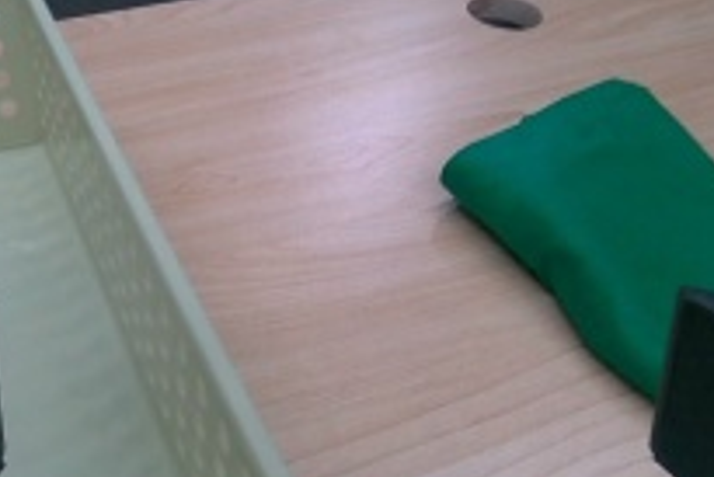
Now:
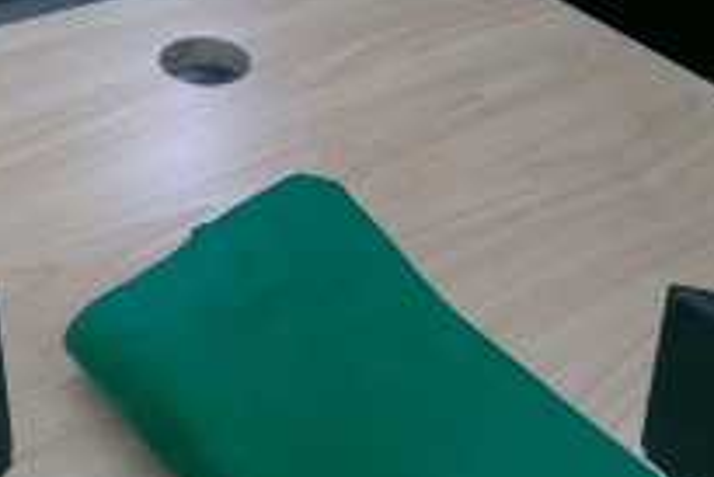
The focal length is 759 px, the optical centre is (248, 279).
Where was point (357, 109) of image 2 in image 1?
[637, 56]
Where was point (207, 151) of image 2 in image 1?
[515, 74]
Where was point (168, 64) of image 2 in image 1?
[474, 12]
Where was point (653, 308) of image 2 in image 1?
out of view
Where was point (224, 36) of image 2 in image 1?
out of view
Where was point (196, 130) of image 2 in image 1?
[505, 59]
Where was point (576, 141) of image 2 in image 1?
out of view
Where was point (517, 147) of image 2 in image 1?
out of view
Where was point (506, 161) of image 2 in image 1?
out of view
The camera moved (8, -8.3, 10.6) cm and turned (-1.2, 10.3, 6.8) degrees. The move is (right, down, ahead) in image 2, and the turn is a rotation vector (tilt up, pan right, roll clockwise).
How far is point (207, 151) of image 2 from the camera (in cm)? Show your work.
Same point in image 1: (515, 74)
Lens distortion: small
Corrected for the turn = (515, 74) rotated by (1.2, -10.3, -6.8) degrees = (345, 45)
Shift in x = 345 − 207 = 138 px
Pixels from centre = 345 − 248 = 97 px
Depth = (focal length × move right − pixels from centre × move ahead) / shift = (759 × 8 − 97 × 10.6) / 138 = (6072 − 1028.2) / 138 = 5043.8 / 138 = 36.5 cm
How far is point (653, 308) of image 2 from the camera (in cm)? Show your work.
Same point in image 1: out of view, so can't triangulate
Estimated depth ≈ 30.6 cm
